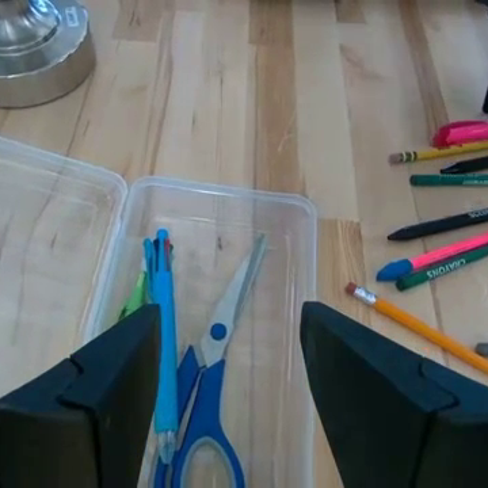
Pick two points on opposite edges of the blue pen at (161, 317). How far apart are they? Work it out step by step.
Physical span ≈ 14.1 cm
Endpoints: (156, 233), (170, 458)
Span in pixels = √((170 − 156)² + (458 − 233)²) = 225 px
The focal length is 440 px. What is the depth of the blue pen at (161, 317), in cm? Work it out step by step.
Distance = focal length × physical span ÷ span in pixels = 440 × 14.1 ÷ 225 = 27.6 cm
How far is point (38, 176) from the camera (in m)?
0.340
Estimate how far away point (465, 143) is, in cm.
36.0
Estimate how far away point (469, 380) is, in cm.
6.7
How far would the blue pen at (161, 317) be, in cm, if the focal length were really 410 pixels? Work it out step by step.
Distance = focal length × physical span ÷ span in pixels = 410 × 14.1 ÷ 225 = 25.7 cm
